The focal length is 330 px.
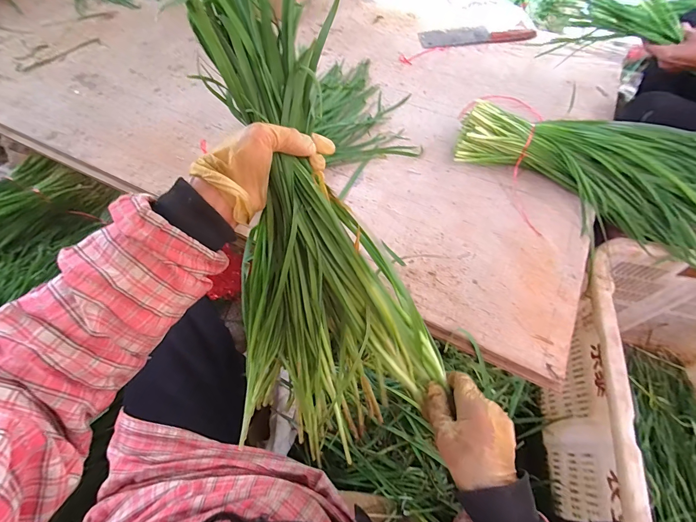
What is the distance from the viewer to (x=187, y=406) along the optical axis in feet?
1.625

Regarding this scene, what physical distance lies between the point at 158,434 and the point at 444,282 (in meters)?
0.443

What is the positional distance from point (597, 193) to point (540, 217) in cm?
9.4

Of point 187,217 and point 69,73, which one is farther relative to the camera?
point 69,73

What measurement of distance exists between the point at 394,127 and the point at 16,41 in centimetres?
106.0

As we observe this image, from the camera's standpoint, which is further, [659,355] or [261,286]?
[659,355]

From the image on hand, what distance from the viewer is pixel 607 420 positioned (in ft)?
1.599

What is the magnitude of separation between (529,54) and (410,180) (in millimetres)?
536

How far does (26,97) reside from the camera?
761 millimetres

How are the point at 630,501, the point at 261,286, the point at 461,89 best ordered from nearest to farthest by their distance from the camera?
the point at 261,286, the point at 630,501, the point at 461,89

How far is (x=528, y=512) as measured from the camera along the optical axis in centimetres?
27.6

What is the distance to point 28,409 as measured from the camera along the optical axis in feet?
0.724

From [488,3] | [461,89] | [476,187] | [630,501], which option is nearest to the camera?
[630,501]

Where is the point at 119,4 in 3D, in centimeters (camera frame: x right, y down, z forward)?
(-69.6, -78.0, 100.2)

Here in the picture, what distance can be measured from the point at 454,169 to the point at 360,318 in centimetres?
43.6

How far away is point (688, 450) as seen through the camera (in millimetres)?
686

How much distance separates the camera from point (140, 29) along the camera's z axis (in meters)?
0.920

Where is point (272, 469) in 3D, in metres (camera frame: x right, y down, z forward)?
(-0.096, 0.266, 0.418)

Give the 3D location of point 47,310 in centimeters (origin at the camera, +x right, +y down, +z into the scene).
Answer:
(-21.6, 3.6, 23.6)

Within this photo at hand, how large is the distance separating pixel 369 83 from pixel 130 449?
0.818m

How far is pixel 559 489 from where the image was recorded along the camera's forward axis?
58.4 cm

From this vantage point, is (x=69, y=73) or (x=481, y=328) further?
(x=69, y=73)

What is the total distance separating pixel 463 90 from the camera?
77.0cm
